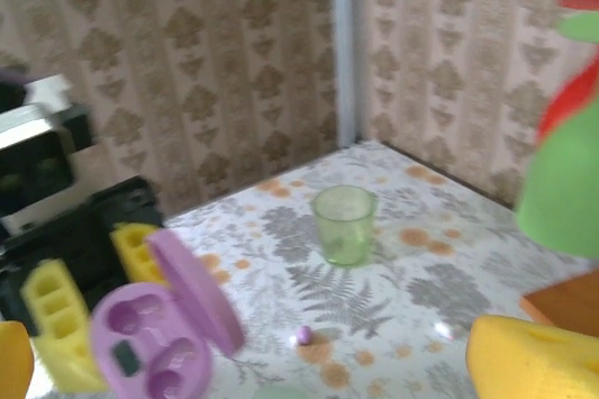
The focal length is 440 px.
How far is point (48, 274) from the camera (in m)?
0.203
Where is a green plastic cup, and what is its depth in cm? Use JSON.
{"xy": [345, 208], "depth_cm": 60.9}
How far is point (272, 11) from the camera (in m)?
0.792
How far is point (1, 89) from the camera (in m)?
0.281
